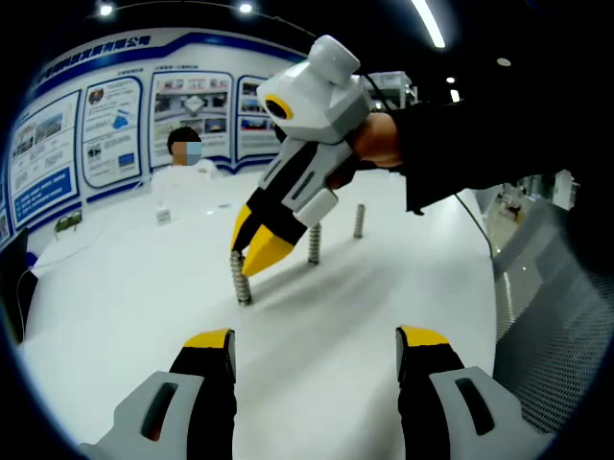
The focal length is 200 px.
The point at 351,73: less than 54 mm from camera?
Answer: No.
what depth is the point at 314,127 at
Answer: I'd estimate 134 mm.
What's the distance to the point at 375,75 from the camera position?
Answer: Close to 1854 mm.
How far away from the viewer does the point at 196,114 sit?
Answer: I'd estimate 1581 mm.
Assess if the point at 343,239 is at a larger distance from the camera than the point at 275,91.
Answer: Yes.
